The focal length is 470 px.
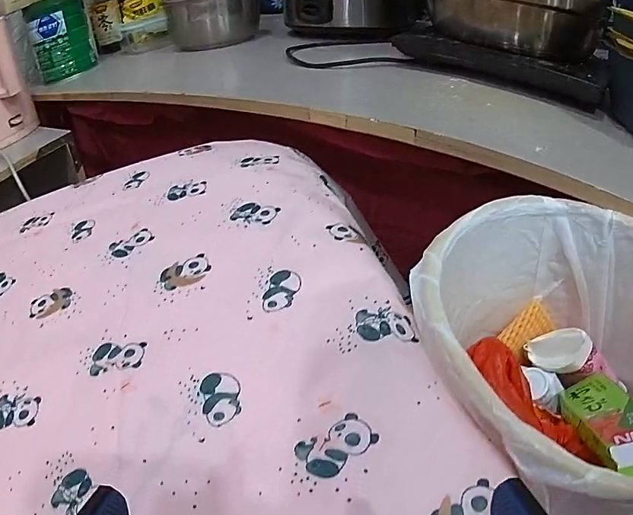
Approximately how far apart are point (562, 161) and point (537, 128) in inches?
3.05

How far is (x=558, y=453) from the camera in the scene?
0.546 feet

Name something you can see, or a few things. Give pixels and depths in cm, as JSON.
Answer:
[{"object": "pink panda-printed cloth", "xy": [122, 345], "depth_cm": 25.6}, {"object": "panda-print table", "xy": [74, 352], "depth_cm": 25.3}]

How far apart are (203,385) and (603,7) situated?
2.118ft

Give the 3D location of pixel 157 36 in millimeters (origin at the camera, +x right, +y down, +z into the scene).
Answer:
(-314, -467, 852)

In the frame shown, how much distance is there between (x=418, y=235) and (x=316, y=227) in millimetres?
288

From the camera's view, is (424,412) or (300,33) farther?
(300,33)

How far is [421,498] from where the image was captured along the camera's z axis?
6.63 inches

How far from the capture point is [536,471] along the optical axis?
168 mm

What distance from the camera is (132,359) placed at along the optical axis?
0.247 m

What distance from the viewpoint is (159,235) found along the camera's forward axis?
345mm

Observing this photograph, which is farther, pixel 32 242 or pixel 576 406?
pixel 32 242

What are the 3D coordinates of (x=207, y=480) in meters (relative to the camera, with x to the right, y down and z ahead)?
(-0.048, 0.096, 0.184)

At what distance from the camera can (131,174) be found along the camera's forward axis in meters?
0.439

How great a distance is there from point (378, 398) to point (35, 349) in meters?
0.216

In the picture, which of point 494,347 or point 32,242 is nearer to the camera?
point 494,347

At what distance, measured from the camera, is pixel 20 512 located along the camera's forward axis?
0.554 ft

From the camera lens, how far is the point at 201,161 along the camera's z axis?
1.429ft
